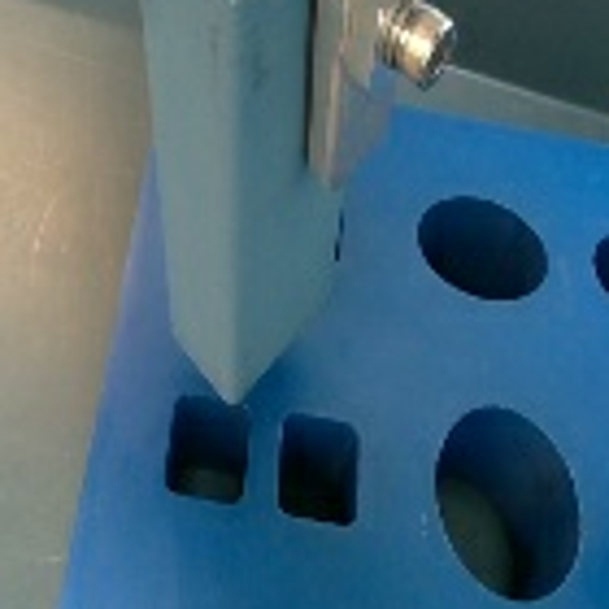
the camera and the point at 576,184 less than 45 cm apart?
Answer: yep
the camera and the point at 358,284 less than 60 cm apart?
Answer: yep
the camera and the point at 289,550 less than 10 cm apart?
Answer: nope
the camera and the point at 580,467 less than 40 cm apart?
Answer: yep
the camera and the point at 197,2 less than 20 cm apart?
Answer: yep
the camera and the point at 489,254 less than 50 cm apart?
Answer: yep
